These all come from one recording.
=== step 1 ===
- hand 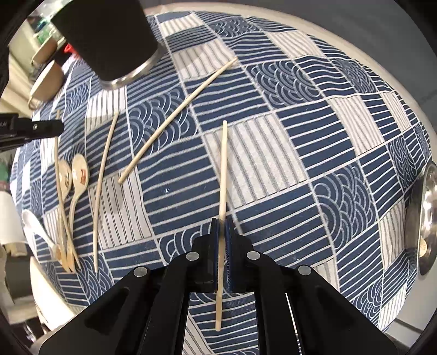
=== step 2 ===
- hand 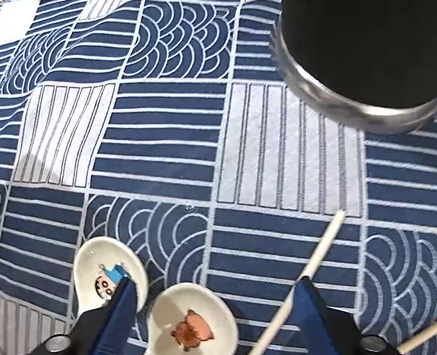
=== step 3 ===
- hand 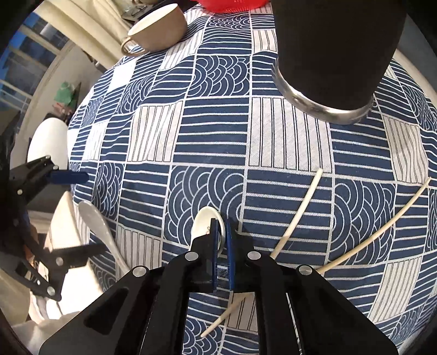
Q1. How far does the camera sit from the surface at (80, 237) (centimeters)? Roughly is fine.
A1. 20 centimeters.

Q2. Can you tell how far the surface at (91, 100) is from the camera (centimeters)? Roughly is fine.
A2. 27 centimeters.

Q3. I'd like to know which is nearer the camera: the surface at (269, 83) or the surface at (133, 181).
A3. The surface at (269, 83).

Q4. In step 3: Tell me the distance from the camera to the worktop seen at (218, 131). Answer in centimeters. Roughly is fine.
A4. 15 centimeters.

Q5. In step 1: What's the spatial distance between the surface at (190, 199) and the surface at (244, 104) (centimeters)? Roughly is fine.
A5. 10 centimeters.

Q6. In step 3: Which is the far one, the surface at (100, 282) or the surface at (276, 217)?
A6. The surface at (100, 282).

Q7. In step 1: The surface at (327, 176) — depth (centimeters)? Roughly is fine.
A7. 14 centimeters.

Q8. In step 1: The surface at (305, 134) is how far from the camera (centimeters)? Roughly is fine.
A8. 14 centimeters.

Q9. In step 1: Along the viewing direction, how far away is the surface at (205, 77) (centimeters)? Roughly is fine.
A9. 17 centimeters.

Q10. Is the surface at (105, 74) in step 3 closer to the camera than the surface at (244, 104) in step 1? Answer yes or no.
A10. No.

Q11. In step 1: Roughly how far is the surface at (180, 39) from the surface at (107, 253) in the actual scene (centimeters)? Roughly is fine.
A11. 31 centimeters.

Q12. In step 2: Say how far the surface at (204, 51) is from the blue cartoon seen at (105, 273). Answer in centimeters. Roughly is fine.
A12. 14 centimeters.

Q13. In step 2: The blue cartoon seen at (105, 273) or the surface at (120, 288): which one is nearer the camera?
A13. The surface at (120, 288).

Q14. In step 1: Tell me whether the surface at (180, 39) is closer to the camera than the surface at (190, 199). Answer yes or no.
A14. No.

